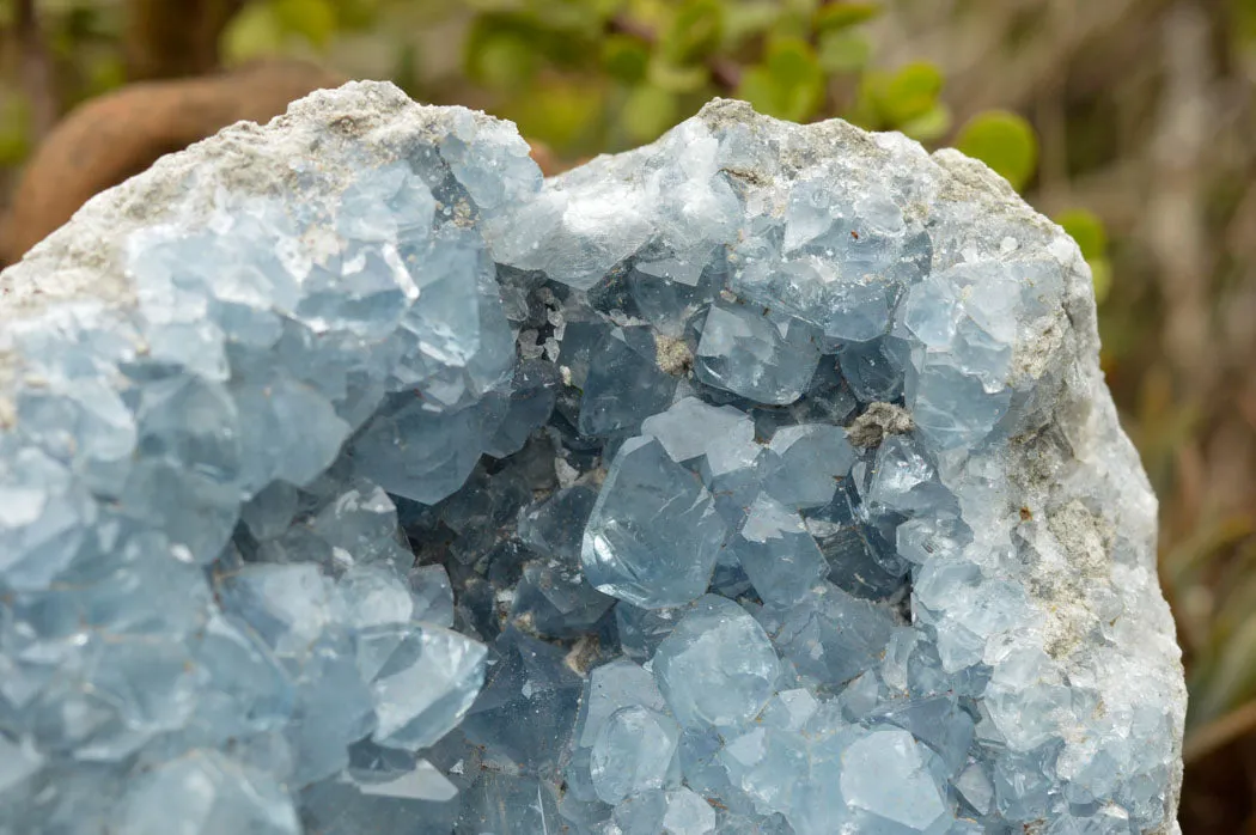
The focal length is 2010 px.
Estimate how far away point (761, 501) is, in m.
0.242
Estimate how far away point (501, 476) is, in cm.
24.9
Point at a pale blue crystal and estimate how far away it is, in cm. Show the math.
Pixel: (651, 530)
Edge pixels: (647, 438), (654, 608)
Span in pixels = √((654 - 647)² + (608 - 438)²) = 170 px
Physical span ≈ 2.0 cm
Distance from the camera = focal length · physical span / span in pixels = 2010 · 2.0 / 170 = 23.6 cm
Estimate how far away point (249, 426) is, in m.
0.221
